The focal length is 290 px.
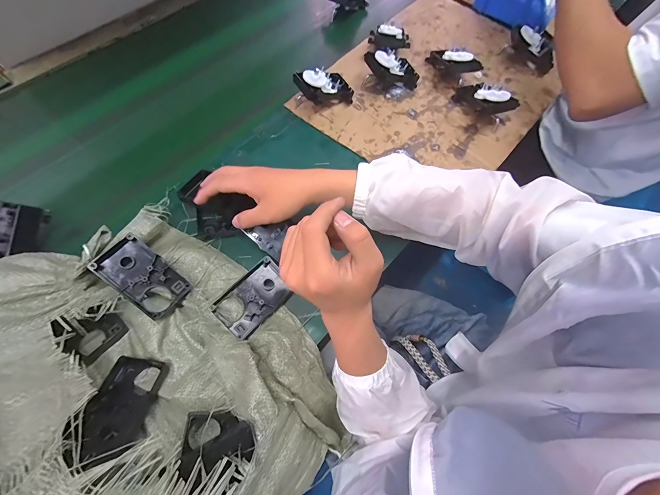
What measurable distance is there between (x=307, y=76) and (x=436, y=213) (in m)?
0.345

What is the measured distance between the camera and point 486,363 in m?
0.336

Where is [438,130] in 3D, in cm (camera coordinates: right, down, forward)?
(20.0, -21.5, 53.8)

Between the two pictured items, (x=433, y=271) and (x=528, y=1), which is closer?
(x=528, y=1)

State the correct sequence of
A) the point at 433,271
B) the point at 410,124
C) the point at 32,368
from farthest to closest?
the point at 433,271 → the point at 410,124 → the point at 32,368

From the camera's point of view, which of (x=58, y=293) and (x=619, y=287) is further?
(x=58, y=293)

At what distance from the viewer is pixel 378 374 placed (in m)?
0.334

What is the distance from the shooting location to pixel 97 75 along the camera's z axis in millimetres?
652

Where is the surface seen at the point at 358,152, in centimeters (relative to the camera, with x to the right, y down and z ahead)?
(5.0, -16.7, 51.5)

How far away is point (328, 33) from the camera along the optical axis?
69.3cm

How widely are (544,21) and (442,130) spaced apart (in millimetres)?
404

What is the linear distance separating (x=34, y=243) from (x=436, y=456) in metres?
0.563

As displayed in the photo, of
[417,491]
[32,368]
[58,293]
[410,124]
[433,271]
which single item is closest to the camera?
[417,491]

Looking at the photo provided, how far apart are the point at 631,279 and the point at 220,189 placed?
42.1 centimetres

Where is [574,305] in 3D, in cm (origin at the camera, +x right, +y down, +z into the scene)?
(20.0, 4.8, 23.9)

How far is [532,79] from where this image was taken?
0.612 meters

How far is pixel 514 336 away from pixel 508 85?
55.4cm

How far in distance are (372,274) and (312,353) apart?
187 millimetres

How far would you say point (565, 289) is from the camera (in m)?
0.260

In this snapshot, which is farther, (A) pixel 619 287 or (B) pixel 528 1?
(B) pixel 528 1

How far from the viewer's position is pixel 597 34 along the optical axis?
0.423 m

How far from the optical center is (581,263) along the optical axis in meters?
0.265

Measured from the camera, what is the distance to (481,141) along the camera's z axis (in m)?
0.534
